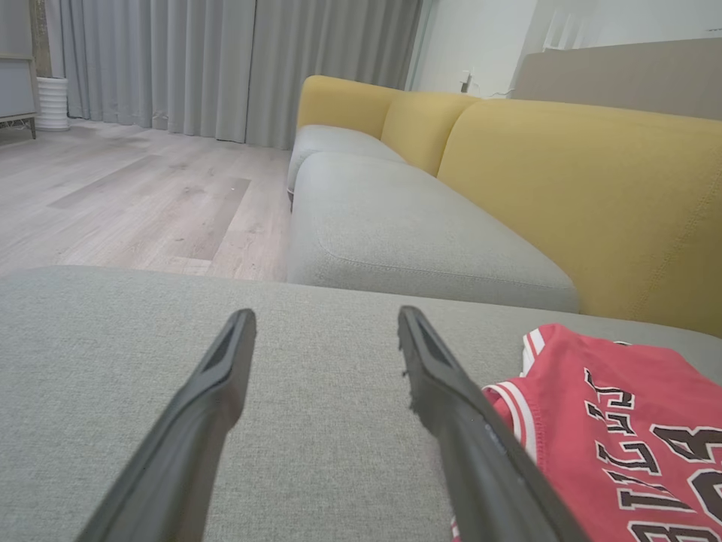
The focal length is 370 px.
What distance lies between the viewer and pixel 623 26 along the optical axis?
1.466 m

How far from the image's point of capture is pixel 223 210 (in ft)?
5.593

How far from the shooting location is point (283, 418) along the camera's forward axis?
0.248m

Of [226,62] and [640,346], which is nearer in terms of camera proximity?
[640,346]

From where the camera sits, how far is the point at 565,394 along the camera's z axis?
11.48 inches

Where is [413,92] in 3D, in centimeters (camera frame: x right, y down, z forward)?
(31.9, -110.4, 236.1)

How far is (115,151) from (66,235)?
1465mm

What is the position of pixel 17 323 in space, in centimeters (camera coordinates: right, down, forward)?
(-29.9, 4.5, 28.3)

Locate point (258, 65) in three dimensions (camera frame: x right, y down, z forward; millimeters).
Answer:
(-922, -1844, 3276)

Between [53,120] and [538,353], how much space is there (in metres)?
3.457

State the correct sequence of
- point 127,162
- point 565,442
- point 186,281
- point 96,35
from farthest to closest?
1. point 96,35
2. point 127,162
3. point 186,281
4. point 565,442

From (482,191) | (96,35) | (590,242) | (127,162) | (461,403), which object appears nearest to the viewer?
(461,403)

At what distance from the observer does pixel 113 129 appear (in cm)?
294.7

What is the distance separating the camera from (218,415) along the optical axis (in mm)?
71

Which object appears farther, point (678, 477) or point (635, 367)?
point (635, 367)

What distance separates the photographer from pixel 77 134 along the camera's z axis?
2.578m

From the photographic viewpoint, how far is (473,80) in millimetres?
2169

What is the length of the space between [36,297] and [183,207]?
1.435 meters

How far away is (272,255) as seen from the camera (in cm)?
137.2

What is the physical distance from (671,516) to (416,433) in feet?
0.535

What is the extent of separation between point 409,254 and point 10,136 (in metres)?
2.959

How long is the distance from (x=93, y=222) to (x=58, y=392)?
1.375 meters

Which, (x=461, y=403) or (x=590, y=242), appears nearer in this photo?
(x=461, y=403)
